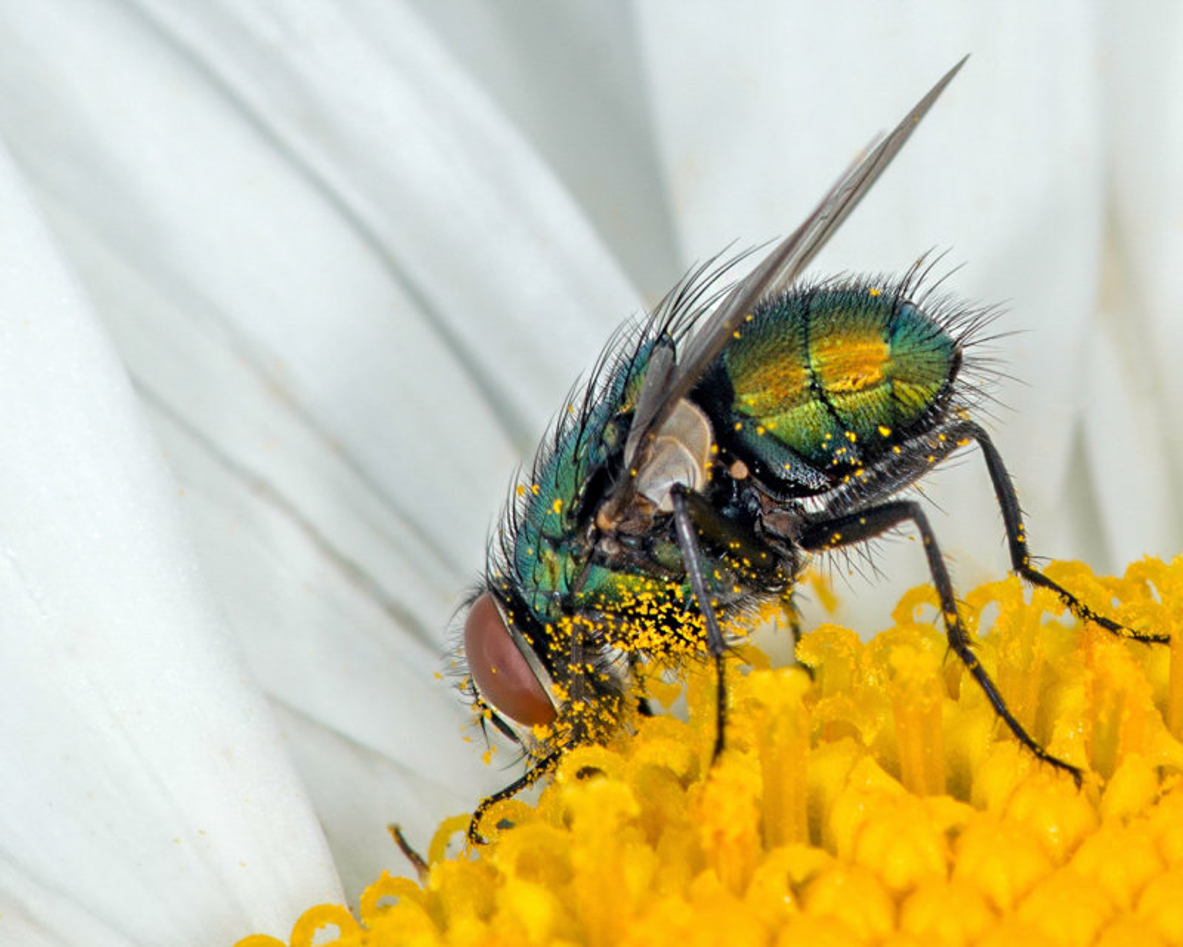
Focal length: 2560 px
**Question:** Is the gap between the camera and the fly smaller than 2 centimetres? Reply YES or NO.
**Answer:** NO.

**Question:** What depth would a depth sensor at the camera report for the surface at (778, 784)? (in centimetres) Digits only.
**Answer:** 3.6

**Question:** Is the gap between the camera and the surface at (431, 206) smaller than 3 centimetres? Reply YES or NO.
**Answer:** NO.

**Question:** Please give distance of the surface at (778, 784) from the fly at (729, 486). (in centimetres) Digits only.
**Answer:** 0.4

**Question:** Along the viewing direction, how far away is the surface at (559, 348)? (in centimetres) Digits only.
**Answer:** 4.8

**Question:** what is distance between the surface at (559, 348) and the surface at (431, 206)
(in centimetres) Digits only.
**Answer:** 0.4

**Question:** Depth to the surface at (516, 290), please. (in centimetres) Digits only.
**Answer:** 4.7

